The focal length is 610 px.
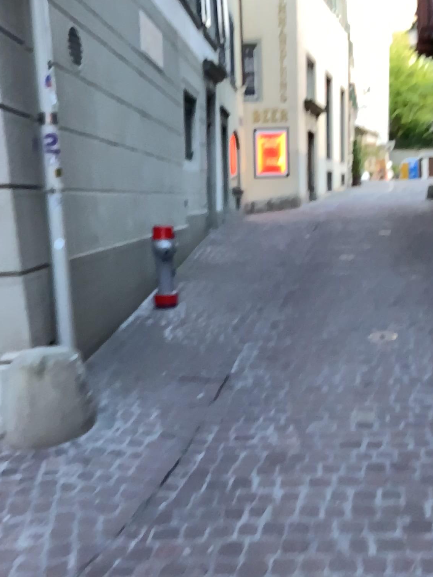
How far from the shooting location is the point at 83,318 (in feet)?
14.2

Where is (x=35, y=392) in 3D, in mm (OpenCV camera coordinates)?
(-909, 522, 3131)

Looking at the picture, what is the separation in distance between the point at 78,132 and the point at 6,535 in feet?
9.02

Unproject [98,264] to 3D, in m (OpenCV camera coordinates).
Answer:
(-0.88, -0.18, 4.58)

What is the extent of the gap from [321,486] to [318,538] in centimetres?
36

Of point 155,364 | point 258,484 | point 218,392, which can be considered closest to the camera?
point 258,484

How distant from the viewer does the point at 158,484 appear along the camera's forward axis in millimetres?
2762

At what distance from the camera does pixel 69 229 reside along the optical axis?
3900 mm

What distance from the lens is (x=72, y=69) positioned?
4.23m

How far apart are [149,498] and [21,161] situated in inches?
74.8

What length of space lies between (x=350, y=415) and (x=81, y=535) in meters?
1.50

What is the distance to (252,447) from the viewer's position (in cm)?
301

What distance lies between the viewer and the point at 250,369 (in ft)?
13.1

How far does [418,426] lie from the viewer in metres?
3.06

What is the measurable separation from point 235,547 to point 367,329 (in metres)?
2.63

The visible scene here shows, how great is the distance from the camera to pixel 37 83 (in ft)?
11.2

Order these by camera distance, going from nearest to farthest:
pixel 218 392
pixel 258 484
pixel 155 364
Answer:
pixel 258 484
pixel 218 392
pixel 155 364

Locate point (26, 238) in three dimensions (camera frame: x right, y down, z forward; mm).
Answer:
(-1029, -274, 3349)

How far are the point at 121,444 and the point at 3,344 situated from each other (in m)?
0.86

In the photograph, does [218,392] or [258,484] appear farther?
[218,392]

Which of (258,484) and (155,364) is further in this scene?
(155,364)

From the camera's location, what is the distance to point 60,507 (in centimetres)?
264
